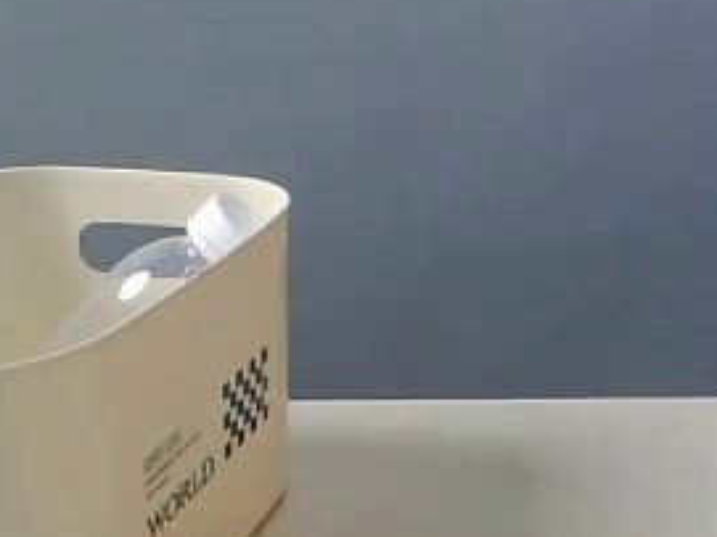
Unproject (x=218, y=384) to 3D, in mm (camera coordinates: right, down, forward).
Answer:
(-54, 46, 513)

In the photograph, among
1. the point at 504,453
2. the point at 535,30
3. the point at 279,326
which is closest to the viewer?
the point at 279,326

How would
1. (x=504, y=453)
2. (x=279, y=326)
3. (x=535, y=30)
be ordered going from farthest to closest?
(x=535, y=30) > (x=504, y=453) > (x=279, y=326)

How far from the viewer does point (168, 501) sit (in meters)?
0.48

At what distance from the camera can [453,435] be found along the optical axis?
2.170ft

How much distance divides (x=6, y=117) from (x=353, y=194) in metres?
0.24

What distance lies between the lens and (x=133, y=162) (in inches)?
37.53

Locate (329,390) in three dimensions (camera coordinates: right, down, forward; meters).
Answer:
(-0.022, 0.094, 1.004)

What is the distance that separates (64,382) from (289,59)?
53.7 cm

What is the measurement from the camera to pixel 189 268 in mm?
625

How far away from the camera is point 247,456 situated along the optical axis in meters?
0.55

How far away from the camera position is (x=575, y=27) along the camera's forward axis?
0.89 m

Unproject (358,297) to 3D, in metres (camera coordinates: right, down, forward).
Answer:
(0.000, 0.022, 0.976)

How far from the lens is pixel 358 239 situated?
0.96 metres

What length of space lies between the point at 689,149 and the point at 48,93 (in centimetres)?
44.9

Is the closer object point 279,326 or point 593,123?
point 279,326

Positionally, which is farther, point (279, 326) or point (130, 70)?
point (130, 70)

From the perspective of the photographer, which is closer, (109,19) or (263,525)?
(263,525)

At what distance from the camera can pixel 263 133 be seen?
0.94 m

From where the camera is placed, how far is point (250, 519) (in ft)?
1.85

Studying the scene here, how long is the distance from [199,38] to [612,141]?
29.4 centimetres

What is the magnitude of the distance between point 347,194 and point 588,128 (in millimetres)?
179

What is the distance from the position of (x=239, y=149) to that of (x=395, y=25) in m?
0.14
